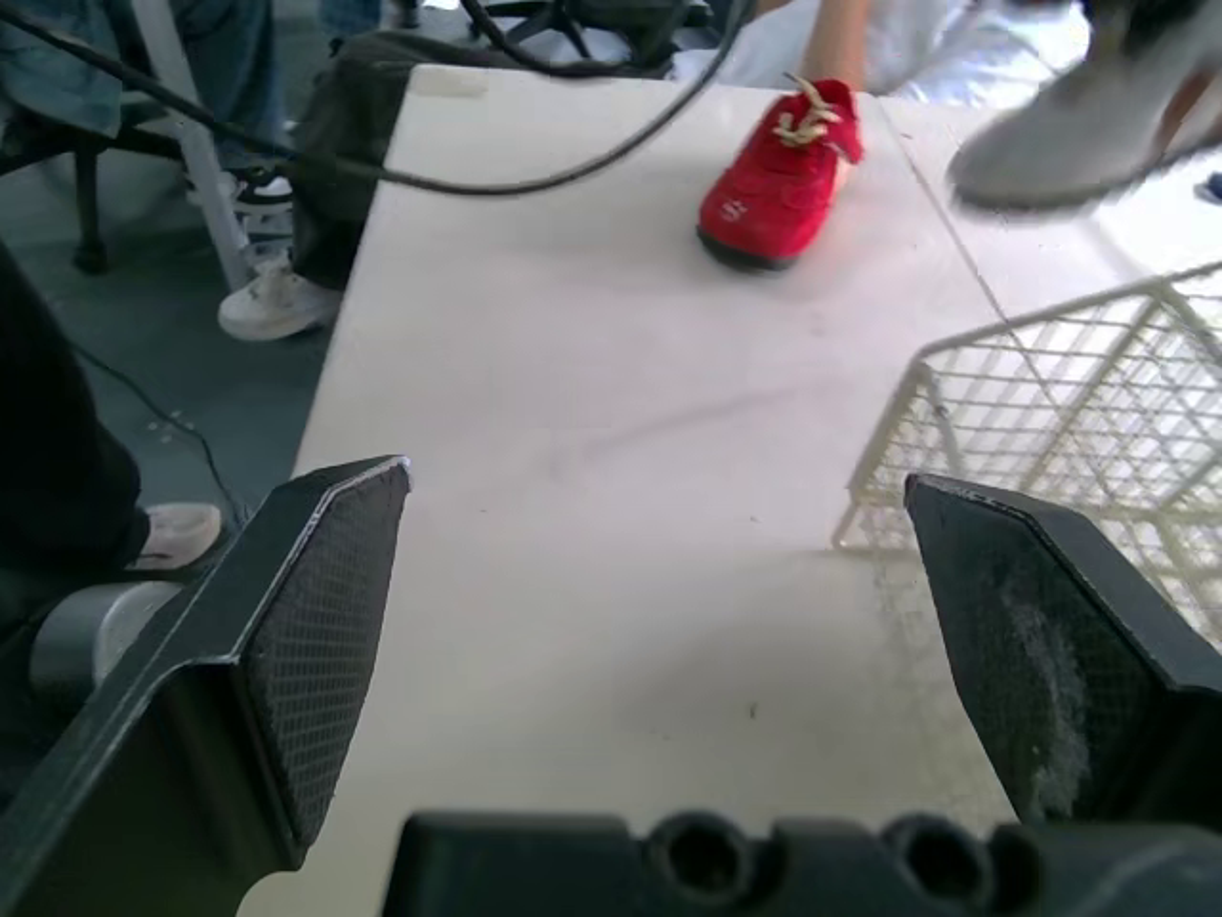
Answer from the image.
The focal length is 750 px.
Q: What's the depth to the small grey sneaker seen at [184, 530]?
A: 100.3 centimeters
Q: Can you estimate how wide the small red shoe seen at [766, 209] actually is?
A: 6.3 centimeters
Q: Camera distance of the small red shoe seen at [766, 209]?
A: 42.3 centimeters
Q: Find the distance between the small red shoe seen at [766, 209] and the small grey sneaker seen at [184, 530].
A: 91.6 centimeters
